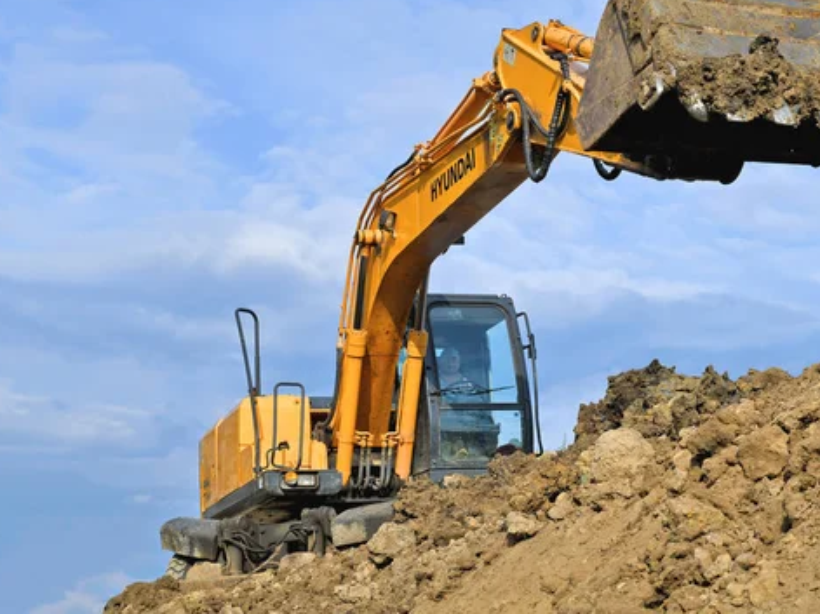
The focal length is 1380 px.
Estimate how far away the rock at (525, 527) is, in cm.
816.8
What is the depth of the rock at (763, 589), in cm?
583.2
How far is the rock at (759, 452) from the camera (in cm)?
687.1
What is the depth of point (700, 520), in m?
6.672
